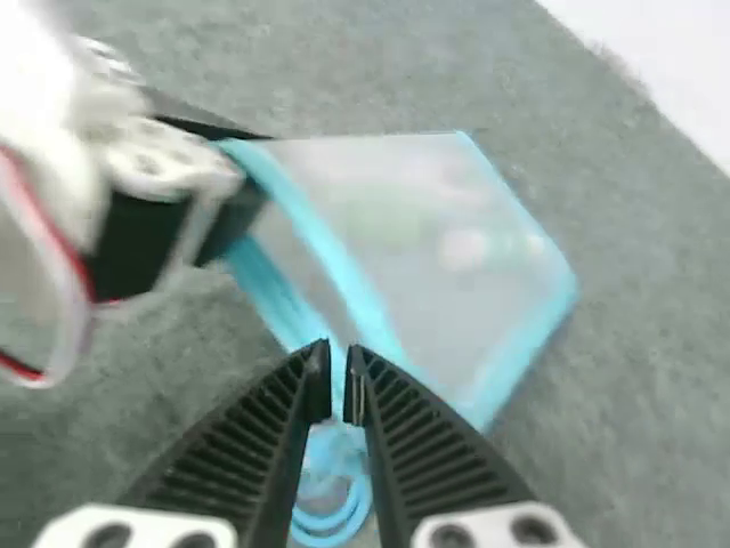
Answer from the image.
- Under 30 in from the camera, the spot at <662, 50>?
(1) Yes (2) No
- (1)
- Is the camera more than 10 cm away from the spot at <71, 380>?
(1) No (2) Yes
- (2)
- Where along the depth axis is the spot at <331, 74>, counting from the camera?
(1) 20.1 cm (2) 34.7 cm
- (2)
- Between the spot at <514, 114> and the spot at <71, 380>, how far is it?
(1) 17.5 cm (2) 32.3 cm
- (2)
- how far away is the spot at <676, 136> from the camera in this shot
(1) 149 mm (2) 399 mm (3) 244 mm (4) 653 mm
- (2)
